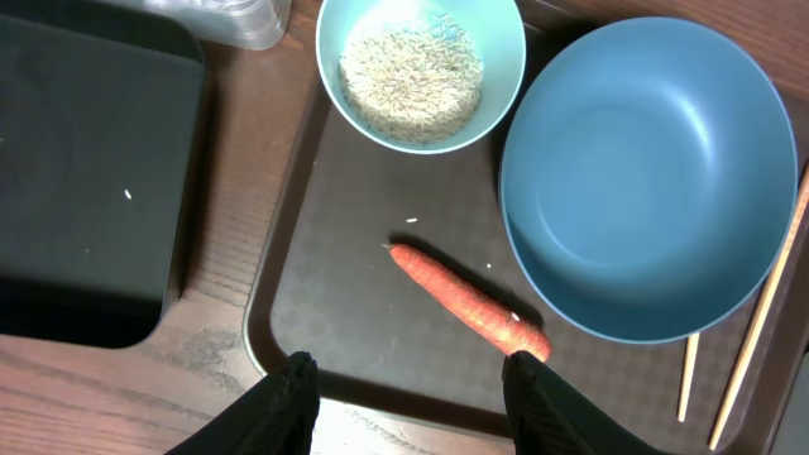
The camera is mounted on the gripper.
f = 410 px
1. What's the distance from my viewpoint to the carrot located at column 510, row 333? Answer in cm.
27 cm
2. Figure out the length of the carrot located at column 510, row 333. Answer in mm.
123 mm
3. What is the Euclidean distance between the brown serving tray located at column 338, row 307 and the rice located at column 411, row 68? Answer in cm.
16 cm
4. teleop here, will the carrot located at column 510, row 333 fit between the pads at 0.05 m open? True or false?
True
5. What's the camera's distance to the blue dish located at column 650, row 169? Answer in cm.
30 cm
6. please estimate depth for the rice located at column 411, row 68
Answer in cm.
26 cm
